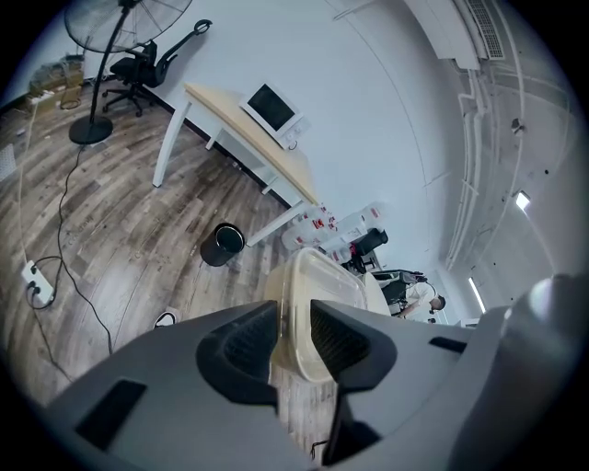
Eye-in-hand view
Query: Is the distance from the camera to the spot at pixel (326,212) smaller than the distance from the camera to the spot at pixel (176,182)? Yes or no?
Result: No.
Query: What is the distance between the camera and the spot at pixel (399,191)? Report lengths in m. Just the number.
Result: 2.09
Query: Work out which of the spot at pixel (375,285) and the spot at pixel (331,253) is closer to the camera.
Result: spot at pixel (375,285)
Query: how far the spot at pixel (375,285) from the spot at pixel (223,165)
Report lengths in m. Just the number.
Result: 2.27
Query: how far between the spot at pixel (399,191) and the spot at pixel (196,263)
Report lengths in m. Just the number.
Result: 2.99
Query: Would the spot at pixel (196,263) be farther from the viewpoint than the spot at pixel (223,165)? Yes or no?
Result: No.
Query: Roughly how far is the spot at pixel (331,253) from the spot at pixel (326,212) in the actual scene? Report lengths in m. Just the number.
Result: 0.82
